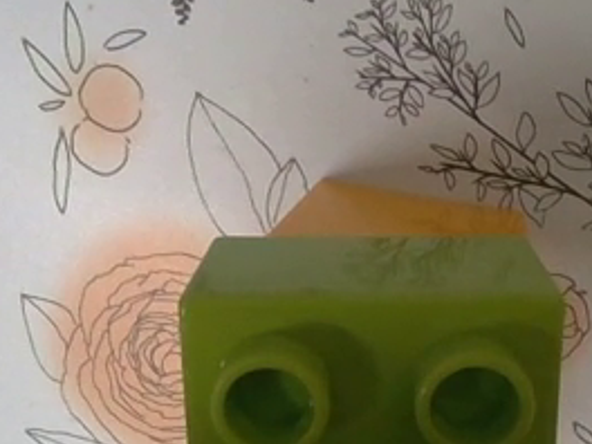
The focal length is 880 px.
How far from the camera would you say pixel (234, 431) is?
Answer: 7.5 centimetres.
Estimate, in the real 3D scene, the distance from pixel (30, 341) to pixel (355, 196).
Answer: 6.3 centimetres.
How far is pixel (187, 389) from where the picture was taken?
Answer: 7.8 centimetres.
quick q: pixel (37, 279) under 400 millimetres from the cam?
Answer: Yes.
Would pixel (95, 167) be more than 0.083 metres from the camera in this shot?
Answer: Yes.
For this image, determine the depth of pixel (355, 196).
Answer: 13.0 centimetres.
